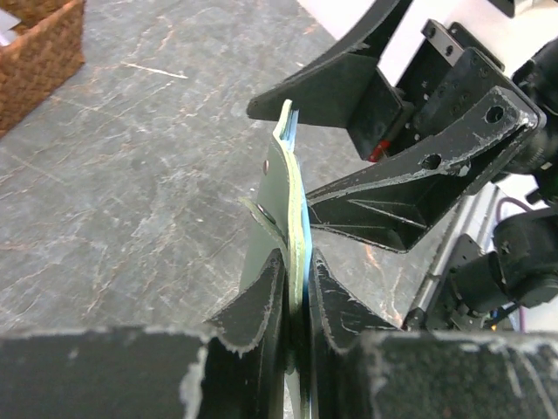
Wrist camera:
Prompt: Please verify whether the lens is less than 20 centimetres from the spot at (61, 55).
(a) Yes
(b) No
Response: (b)

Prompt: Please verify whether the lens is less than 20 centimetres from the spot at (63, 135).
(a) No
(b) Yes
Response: (a)

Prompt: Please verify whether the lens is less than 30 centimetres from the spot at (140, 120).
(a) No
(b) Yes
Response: (a)

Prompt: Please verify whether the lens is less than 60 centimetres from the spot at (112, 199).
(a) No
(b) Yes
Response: (b)

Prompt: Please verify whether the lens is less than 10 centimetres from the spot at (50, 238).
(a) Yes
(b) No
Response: (b)

